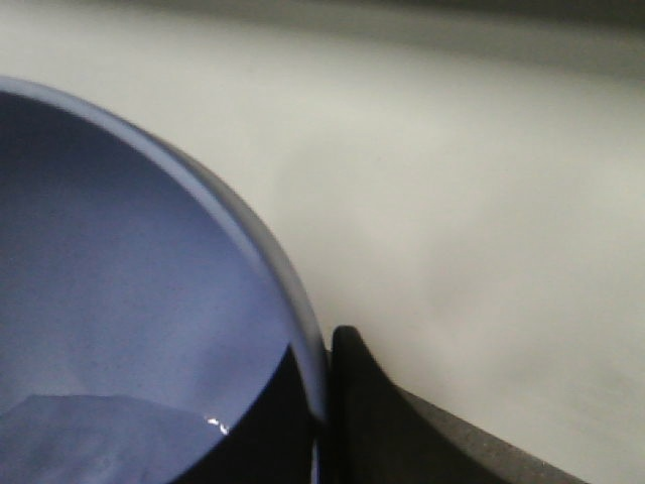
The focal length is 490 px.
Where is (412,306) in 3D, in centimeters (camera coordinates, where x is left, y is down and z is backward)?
(-6.3, 5.5, -36.2)

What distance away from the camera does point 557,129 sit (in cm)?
25.3

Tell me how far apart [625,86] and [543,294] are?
0.126 metres

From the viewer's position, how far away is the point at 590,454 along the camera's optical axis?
1.077 feet

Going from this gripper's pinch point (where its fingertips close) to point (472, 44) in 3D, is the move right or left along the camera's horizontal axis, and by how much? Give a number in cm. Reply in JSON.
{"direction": "right", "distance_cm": 7.5}

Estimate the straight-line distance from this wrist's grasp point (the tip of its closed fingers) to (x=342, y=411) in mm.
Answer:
30

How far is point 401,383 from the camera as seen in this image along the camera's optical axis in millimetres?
407

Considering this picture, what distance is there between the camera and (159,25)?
367 millimetres

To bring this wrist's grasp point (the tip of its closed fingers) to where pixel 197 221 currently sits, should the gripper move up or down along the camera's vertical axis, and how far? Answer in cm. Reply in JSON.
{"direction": "up", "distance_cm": 3.5}

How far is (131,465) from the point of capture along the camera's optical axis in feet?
0.479

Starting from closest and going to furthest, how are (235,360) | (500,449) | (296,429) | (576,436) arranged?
(296,429)
(235,360)
(576,436)
(500,449)

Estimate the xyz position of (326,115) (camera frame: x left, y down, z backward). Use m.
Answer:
(0.000, -0.077, -0.325)

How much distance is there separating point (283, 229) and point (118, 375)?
0.840 ft

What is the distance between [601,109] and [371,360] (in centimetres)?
20.6

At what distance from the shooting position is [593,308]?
0.285 m

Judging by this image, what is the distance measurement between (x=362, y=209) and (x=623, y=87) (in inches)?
6.65

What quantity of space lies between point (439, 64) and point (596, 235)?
0.409ft

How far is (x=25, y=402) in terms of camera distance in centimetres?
15.0

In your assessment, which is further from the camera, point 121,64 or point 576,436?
point 121,64

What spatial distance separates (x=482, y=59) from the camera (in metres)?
0.257

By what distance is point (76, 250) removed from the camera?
0.147 meters

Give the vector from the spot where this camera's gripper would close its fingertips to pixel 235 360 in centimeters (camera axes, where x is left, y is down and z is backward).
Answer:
(2.7, 0.6, -2.7)

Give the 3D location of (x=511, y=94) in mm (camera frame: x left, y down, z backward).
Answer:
(-96, -71, -257)

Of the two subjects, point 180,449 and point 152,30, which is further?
point 152,30

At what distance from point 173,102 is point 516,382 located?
1.088 feet

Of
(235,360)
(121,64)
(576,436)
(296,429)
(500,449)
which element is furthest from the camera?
(121,64)

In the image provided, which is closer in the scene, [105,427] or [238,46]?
[105,427]
